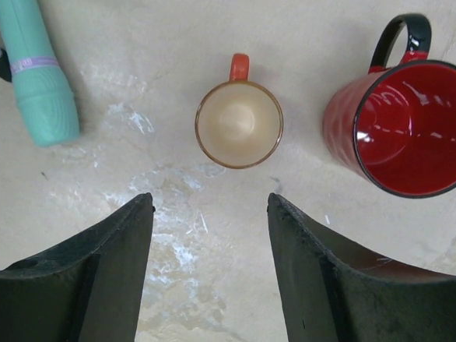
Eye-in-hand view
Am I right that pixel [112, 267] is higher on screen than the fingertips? no
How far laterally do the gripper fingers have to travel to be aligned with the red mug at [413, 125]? right 6.8in
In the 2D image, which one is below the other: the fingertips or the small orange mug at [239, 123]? the fingertips
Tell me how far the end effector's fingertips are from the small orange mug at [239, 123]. 6.2in
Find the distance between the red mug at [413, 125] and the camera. 11.2in
